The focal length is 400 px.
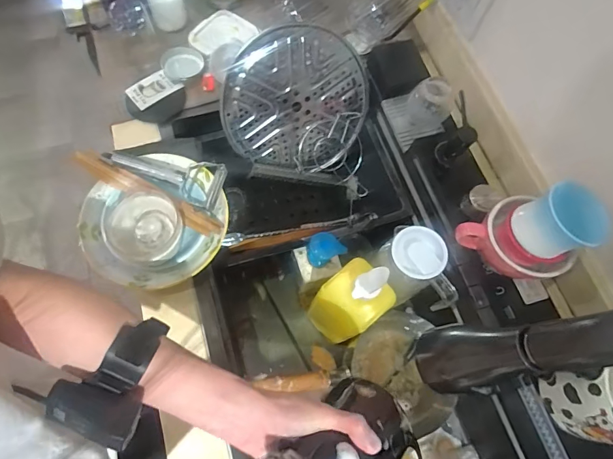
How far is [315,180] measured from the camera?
2.384 ft

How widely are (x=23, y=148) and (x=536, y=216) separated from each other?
1622 mm

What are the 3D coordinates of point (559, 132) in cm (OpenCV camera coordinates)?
(32.3, -12.5, 54.2)

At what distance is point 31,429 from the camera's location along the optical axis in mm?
279

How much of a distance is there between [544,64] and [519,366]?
45.4cm

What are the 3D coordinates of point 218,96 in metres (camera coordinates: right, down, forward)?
(-0.144, -0.216, 0.638)

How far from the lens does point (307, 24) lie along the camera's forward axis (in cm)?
61.8

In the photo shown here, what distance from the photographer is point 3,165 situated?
1381 mm

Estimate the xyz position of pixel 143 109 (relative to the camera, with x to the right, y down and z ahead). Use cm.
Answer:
(-25.6, -18.8, 61.0)

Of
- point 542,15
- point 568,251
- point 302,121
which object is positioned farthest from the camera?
point 302,121

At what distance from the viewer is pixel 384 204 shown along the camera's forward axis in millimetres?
703

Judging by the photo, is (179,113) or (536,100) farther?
(179,113)

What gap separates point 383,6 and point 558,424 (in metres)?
0.632

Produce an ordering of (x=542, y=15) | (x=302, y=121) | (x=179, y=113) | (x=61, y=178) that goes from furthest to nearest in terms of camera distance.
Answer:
(x=61, y=178), (x=302, y=121), (x=179, y=113), (x=542, y=15)

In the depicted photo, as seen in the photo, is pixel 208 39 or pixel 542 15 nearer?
pixel 542 15

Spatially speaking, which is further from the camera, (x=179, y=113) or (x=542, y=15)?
(x=179, y=113)

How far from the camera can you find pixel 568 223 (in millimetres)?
441

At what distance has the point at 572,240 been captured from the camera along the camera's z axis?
1.458 feet

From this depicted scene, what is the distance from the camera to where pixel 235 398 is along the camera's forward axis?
0.341 metres

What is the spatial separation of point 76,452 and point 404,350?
505 millimetres

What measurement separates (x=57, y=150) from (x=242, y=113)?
1.127 metres

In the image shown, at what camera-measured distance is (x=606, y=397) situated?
0.405 metres

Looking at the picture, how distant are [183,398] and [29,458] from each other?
0.114 metres
